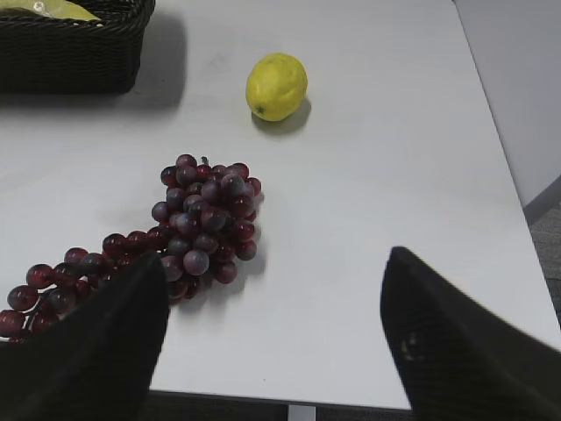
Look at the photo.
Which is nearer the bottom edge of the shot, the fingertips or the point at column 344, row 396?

The point at column 344, row 396 is nearer the bottom of the shot than the fingertips.

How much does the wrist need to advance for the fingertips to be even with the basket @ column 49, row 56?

About 32.9 cm along the axis.

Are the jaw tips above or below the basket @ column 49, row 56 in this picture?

The jaw tips appear below the basket @ column 49, row 56 in the picture.

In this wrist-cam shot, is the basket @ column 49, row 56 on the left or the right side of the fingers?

Pretty sure it's left.

